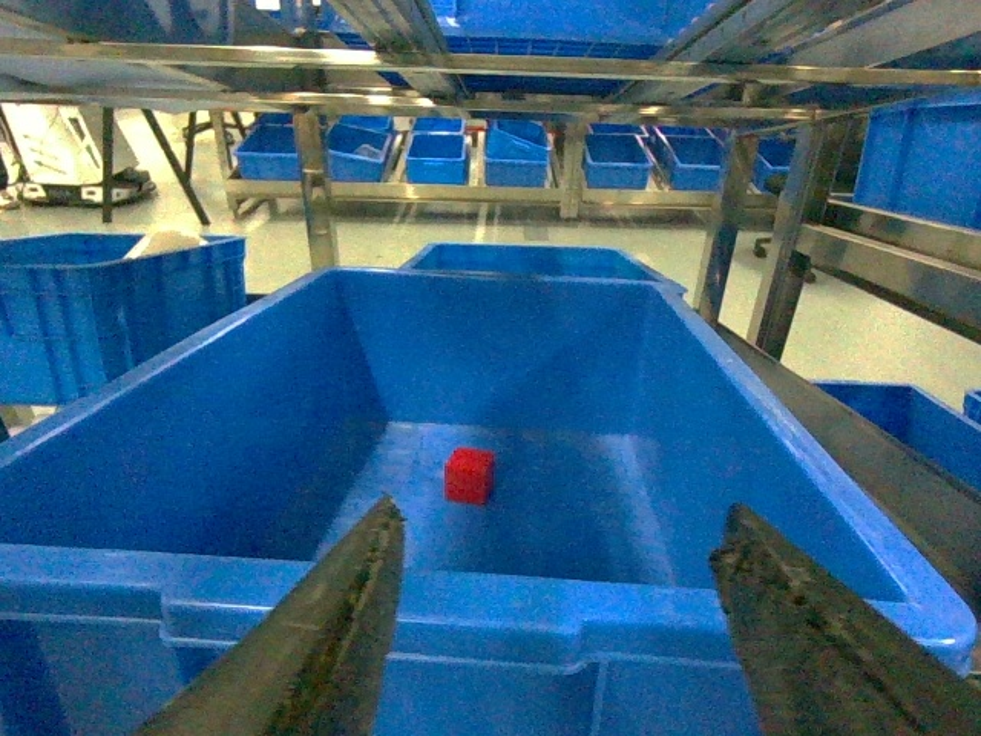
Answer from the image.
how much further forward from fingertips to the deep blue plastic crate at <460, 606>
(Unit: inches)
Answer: about 1.7 inches
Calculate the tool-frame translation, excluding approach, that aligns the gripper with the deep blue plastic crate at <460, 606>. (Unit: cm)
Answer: left 2.2 centimeters, down 7.3 centimeters
